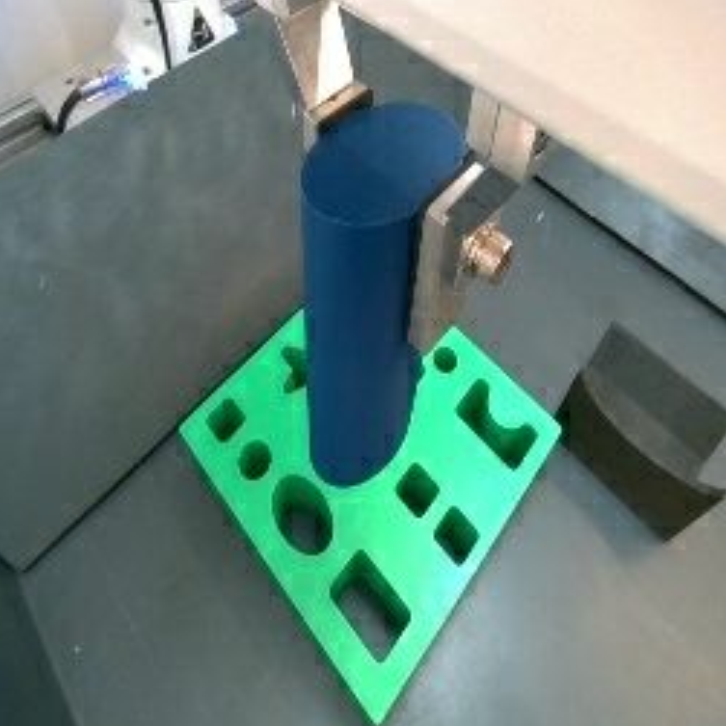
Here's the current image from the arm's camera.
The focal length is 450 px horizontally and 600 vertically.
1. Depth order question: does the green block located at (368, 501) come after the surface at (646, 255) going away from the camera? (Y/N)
N
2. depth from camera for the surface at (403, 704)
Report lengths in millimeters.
approx. 337 millimeters
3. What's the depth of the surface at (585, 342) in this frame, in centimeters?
approx. 48.9 centimeters
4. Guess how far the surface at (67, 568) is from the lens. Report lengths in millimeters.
approx. 373 millimeters
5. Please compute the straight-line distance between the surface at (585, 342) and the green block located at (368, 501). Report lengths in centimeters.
approx. 28.8 centimeters
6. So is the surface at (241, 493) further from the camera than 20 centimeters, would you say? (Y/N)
Y
